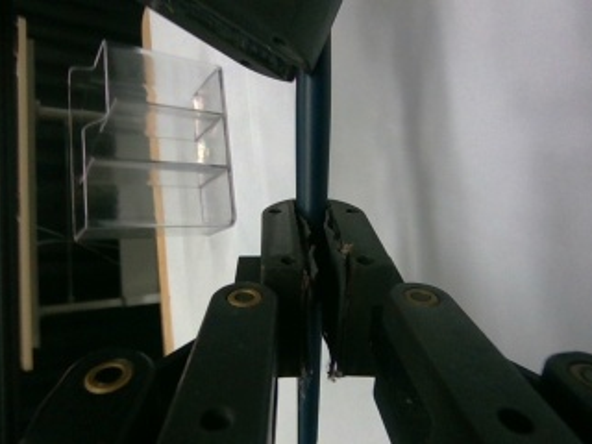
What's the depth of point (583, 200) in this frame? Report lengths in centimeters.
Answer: Somewhere near 12.0 centimeters.
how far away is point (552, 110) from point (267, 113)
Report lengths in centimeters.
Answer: About 16.5 centimeters apart.
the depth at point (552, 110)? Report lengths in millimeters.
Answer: 127 millimeters, roughly.
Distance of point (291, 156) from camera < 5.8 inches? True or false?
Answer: False
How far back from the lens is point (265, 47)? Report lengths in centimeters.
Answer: It's roughly 7.7 centimeters from the lens.
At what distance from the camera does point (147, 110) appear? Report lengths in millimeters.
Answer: It's 266 millimeters away.
